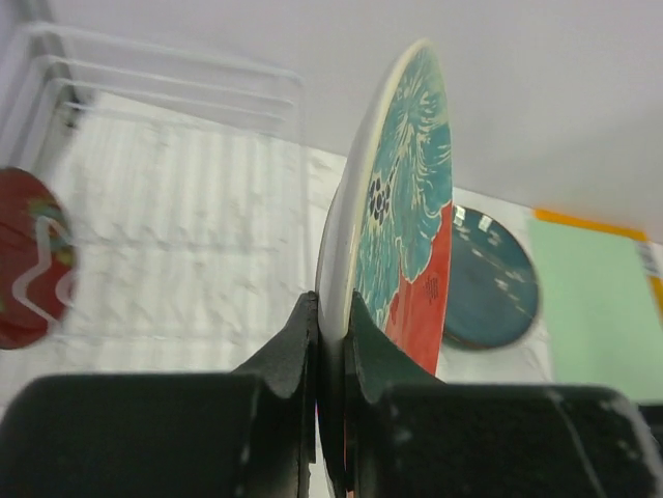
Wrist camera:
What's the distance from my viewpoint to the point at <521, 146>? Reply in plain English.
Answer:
588 mm.
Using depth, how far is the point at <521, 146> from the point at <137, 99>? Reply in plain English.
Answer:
About 553 mm, straight-line.
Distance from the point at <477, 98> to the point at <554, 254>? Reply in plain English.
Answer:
About 311 mm apart.
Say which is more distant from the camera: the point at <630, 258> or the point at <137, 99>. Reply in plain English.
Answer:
Looks like the point at <630, 258>.
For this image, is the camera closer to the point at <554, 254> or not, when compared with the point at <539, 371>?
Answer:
no
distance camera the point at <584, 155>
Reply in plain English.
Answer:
Roughly 592 mm.
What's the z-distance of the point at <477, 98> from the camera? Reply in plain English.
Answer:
The depth is 521 mm.
